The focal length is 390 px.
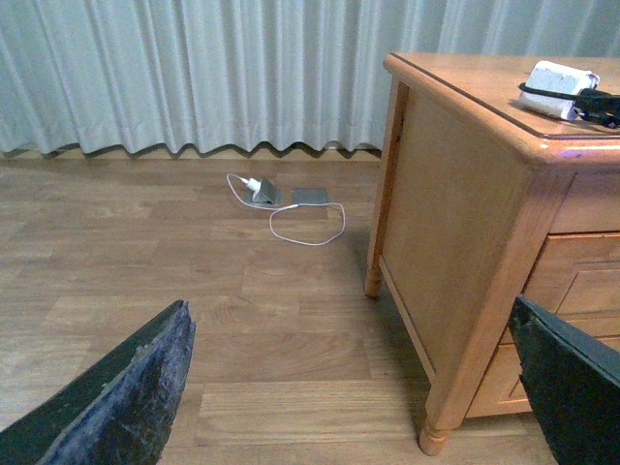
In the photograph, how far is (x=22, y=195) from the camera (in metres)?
1.358

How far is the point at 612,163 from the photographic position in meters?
0.302

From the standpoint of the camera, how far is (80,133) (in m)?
1.597

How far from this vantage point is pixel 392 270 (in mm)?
779

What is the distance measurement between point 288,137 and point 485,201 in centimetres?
138.2

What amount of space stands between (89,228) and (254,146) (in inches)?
30.69

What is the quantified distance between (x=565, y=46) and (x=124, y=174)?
1800 mm

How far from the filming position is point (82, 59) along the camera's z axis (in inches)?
56.73

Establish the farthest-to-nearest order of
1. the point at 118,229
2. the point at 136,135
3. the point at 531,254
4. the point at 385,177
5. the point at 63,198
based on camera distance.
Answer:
the point at 136,135, the point at 63,198, the point at 118,229, the point at 385,177, the point at 531,254

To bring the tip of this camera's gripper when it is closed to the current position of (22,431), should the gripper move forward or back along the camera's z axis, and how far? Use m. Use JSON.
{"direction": "back", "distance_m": 0.042}

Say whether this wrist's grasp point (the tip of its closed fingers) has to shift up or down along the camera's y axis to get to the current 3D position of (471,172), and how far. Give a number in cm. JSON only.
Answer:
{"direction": "up", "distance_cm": 9.4}

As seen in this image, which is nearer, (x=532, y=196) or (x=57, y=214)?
(x=532, y=196)

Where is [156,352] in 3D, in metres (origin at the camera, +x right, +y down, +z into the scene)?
(-0.032, 0.024, 0.081)

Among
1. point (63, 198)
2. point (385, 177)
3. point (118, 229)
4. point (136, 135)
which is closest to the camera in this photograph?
point (385, 177)

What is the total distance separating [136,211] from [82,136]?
607 millimetres

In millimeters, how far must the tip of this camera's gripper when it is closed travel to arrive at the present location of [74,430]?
63

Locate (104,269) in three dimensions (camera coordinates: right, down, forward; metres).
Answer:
(-0.541, 0.083, 1.010)

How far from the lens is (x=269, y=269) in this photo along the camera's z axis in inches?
40.31

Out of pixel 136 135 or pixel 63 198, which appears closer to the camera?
pixel 63 198

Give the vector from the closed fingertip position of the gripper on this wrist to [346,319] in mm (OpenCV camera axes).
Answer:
(73, 162, 776)

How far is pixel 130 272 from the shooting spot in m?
1.004

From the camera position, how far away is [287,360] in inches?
30.63

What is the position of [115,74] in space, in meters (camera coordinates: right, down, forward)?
(-0.748, -0.633, 1.476)

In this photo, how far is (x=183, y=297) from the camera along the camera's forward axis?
927 millimetres

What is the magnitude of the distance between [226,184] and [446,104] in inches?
44.80
